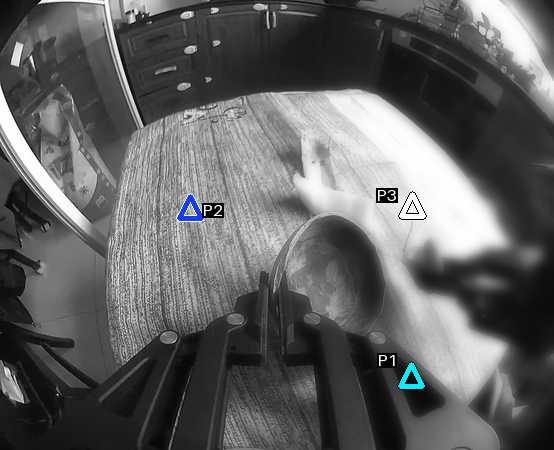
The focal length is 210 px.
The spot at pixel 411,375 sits 0.043 metres from the camera.
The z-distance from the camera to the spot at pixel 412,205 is 0.236 metres.
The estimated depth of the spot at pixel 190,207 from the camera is 0.229 metres.
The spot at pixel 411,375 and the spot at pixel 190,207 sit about 0.239 metres from each other.
